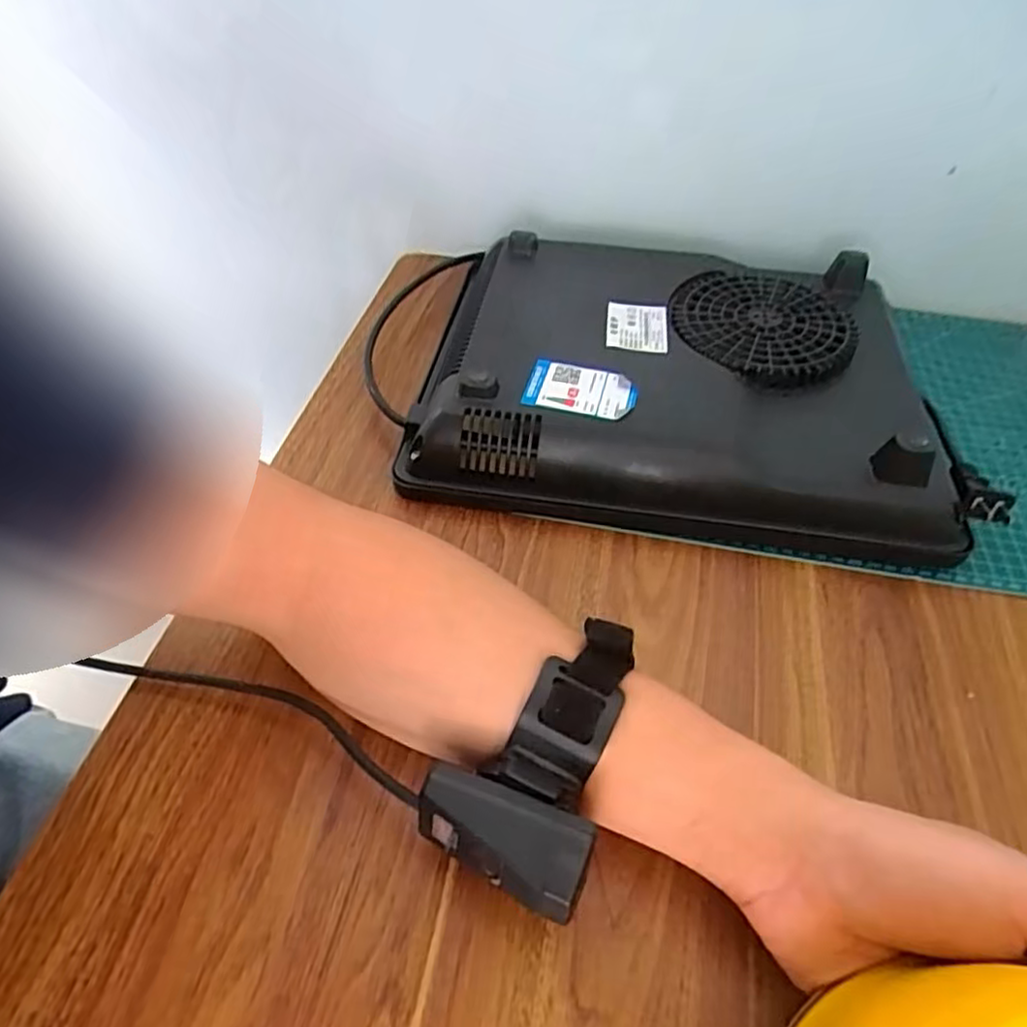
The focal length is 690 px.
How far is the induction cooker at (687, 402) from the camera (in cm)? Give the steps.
Endpoints: (393, 461), (973, 539)
Real size ≈ 40.2 cm
Size in pixels = √((973 - 393)² + (539 - 461)²) = 585 px
Distance from the camera = focal length · real size / size in pixels = 690 · 40.2 / 585 = 47.4 cm
